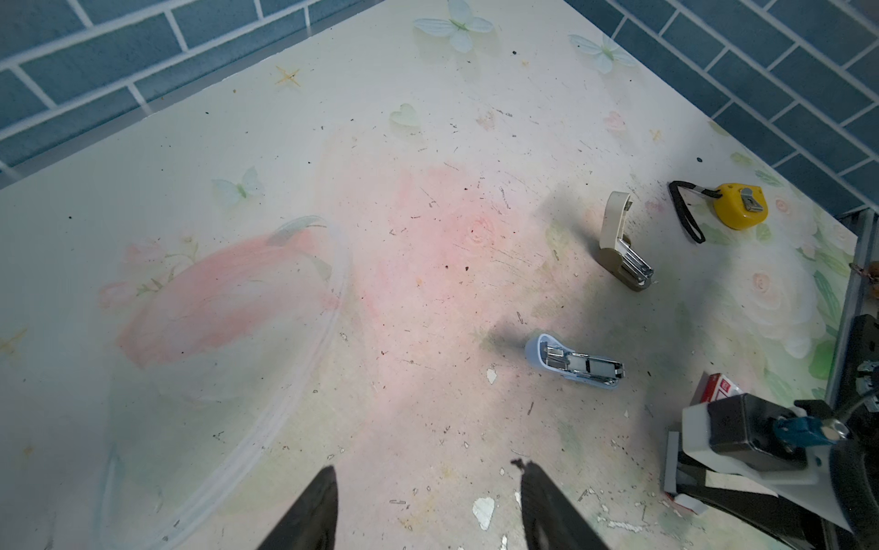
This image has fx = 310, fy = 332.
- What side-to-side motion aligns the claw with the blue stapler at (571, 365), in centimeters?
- 13.4 centimeters to the right or so.
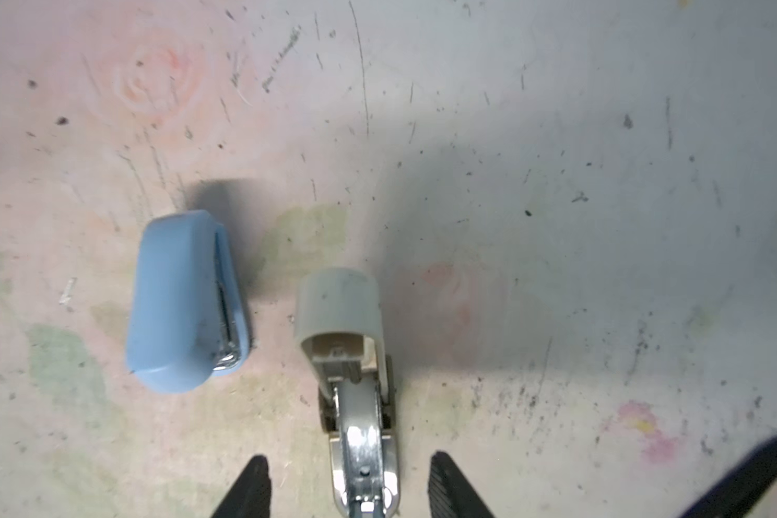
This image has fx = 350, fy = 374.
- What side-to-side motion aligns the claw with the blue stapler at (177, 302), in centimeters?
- 5.4 centimeters to the left or so.
